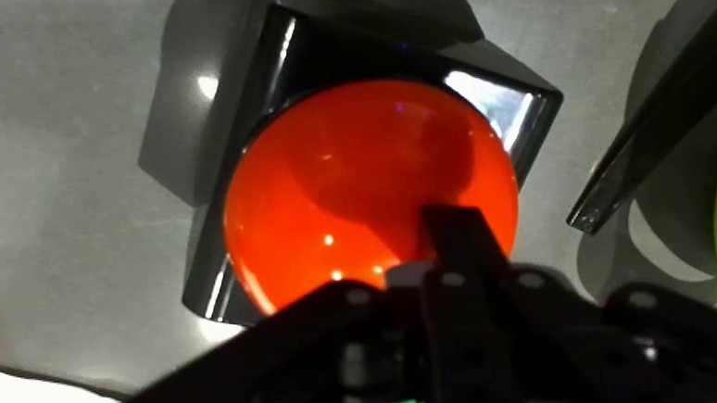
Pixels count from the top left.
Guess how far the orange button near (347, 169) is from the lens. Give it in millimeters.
174 millimeters.
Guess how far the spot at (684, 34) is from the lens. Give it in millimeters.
288 millimeters.
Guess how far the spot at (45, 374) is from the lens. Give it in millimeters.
325 millimeters.
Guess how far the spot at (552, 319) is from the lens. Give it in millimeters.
116 millimeters.
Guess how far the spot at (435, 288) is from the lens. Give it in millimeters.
126 millimeters.
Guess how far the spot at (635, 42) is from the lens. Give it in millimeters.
286 millimeters.
